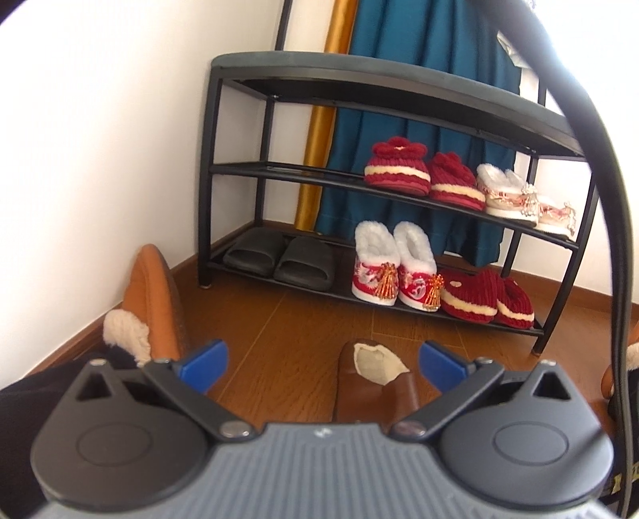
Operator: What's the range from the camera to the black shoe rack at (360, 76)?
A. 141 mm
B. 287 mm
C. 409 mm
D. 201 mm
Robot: C
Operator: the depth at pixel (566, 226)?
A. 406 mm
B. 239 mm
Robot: A
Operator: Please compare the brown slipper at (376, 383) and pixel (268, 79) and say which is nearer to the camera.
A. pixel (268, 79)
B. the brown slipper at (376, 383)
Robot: B
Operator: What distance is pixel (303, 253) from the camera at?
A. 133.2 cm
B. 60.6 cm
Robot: B
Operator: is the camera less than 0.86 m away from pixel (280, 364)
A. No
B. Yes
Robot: B
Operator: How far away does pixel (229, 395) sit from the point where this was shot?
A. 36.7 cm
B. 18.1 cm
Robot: A
